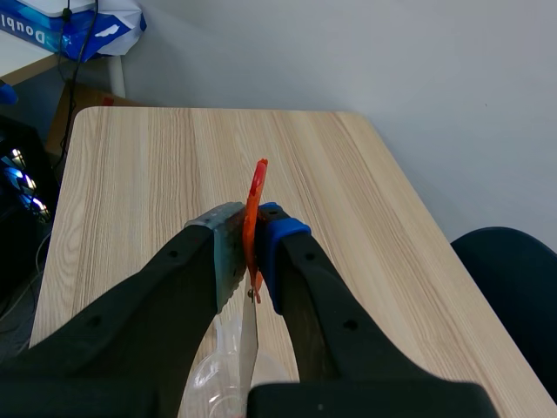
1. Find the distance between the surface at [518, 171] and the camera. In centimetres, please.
approx. 73.3 centimetres
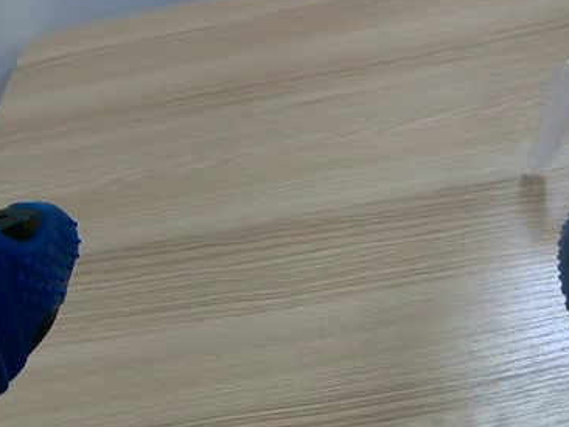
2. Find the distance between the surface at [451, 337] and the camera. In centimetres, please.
approx. 35.3 centimetres
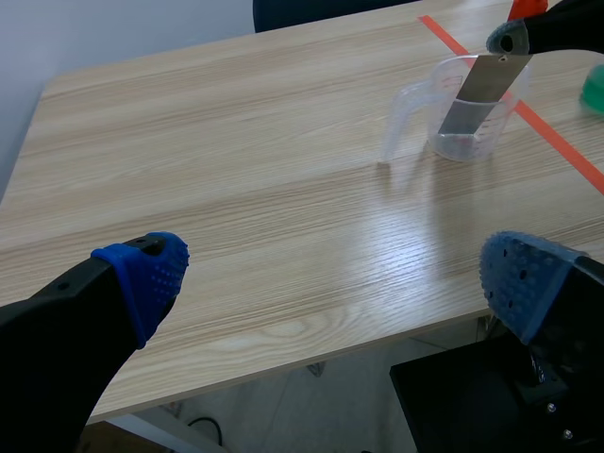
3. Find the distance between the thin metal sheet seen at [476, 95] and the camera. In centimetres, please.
approx. 35.5 centimetres
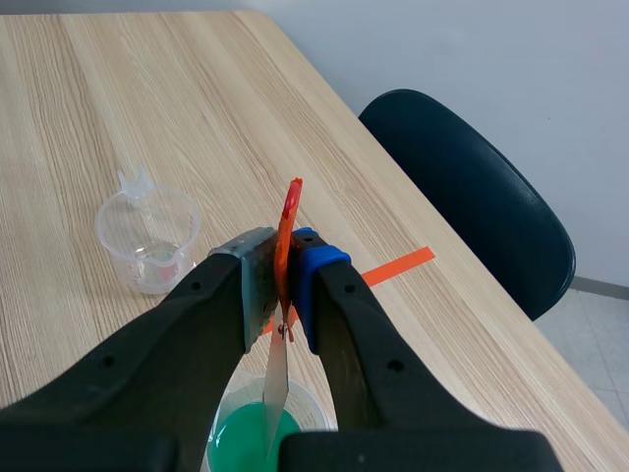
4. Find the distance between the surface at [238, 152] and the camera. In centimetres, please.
approx. 56.2 centimetres
